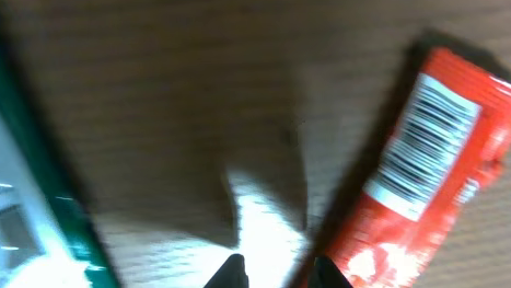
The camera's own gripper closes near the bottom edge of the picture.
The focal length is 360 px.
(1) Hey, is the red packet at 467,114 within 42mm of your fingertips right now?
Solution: No
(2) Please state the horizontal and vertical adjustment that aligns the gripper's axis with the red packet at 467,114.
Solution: 48mm to the right, 42mm up
